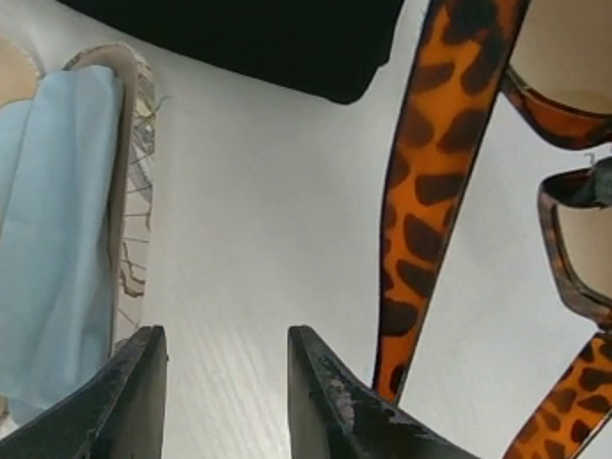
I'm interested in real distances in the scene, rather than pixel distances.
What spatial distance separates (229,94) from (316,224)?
7.1 cm

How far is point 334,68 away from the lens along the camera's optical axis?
313 mm

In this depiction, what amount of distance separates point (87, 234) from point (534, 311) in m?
0.217

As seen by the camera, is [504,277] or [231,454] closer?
[231,454]

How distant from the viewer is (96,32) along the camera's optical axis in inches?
11.82

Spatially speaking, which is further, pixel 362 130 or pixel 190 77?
pixel 362 130

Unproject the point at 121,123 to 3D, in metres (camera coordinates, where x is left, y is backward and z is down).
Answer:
(0.070, -0.258, -0.040)

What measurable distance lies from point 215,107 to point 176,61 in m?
0.027

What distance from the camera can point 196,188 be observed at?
304 millimetres

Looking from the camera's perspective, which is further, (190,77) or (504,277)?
(504,277)

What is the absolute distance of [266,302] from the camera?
307 mm

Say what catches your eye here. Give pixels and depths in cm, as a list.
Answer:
- sunglasses (596, 61): 14.3 cm

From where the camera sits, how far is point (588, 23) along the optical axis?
0.137 meters

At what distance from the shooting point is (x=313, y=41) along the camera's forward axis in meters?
0.311

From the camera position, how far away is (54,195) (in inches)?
10.53

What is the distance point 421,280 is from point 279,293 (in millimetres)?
191

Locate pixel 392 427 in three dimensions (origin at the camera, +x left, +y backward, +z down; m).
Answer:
(-0.011, -0.091, 0.026)

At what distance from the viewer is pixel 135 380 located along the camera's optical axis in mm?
106
